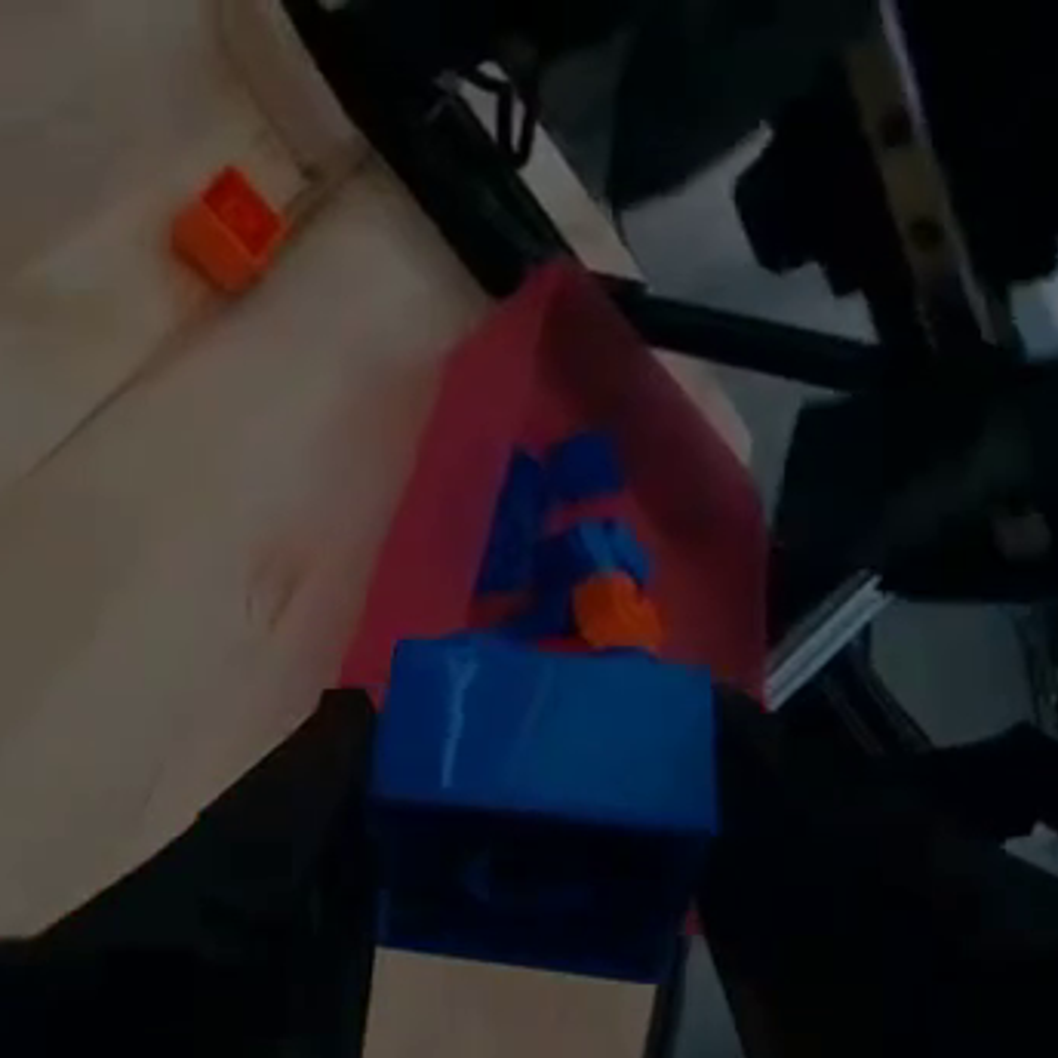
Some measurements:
Query: Suppose a radar at the camera lens pinged once. Would the echo off the small orange block at (x=232, y=229) arrive after the echo off the small blue plastic block at (x=545, y=813)?
Result: yes
Query: Reading across the image the way English is read, which one comes earlier, the small blue plastic block at (x=545, y=813) or the small orange block at (x=232, y=229)?
Result: the small orange block
Query: If I tell someone to run a cable straight from the camera to one object, which needs less cable, the small blue plastic block at (x=545, y=813) or the small blue plastic brick at (x=533, y=493)?
Result: the small blue plastic block
Query: If a tracker's offset is estimated x minus true x (rightward positive), and it put the estimate on the small orange block at (x=232, y=229) when the truth was the small blue plastic brick at (x=533, y=493), is the offset negative or positive?
Result: negative
